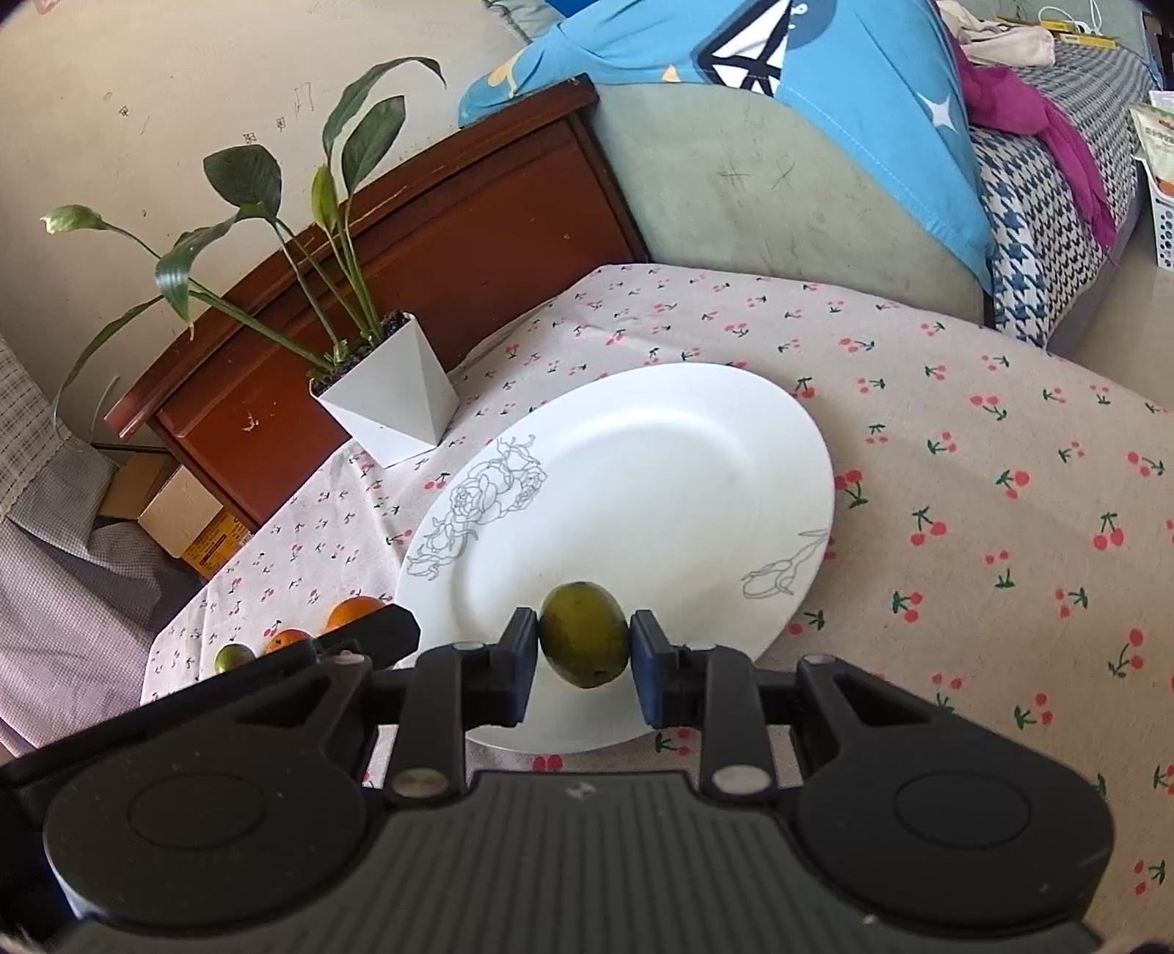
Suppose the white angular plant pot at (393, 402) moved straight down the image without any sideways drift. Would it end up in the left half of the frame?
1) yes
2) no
1
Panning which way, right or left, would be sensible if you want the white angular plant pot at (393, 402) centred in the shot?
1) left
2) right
1
